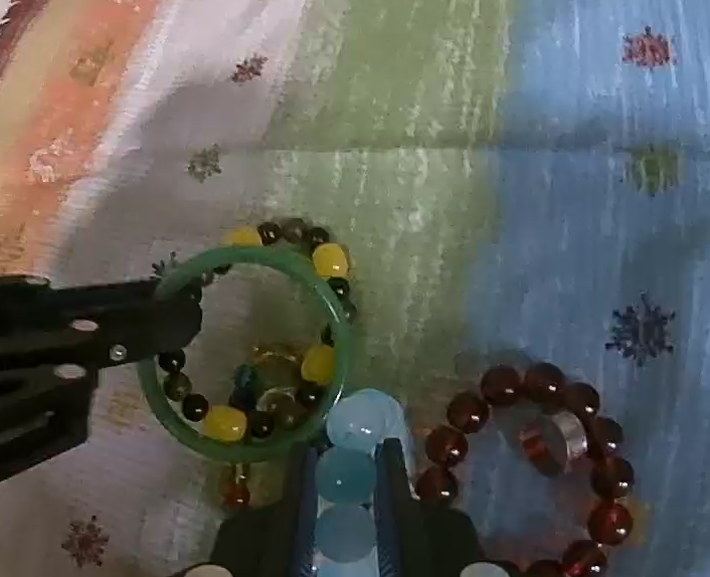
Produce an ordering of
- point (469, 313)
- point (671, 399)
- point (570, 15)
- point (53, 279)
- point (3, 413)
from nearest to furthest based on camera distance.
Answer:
point (3, 413) < point (671, 399) < point (469, 313) < point (570, 15) < point (53, 279)

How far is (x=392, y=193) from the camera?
234 millimetres

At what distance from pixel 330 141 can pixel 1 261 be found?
0.681 ft

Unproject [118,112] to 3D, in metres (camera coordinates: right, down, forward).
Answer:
(-0.134, -0.102, 0.324)

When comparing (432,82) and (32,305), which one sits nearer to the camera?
(32,305)

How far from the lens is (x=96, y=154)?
317 millimetres

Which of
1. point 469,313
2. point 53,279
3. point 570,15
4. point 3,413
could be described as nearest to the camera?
point 3,413

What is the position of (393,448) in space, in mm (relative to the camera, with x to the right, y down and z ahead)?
(8, 31, 117)

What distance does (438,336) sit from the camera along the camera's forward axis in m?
0.207

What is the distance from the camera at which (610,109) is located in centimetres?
21.1

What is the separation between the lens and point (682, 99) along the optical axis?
0.201 metres

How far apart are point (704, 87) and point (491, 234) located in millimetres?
104

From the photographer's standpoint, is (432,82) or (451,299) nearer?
(451,299)

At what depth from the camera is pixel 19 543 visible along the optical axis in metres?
0.233

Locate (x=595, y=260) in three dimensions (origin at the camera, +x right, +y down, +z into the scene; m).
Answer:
(0.080, -0.010, 0.194)

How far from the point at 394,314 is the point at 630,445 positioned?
9.2 cm

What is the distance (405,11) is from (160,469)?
22.9 cm

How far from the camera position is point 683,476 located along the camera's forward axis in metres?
0.158

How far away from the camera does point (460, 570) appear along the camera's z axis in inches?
3.15

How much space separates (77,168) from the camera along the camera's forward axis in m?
0.318

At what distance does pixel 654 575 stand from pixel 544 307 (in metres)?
0.093

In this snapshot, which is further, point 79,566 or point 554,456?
point 79,566

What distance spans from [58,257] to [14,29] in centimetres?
30.4
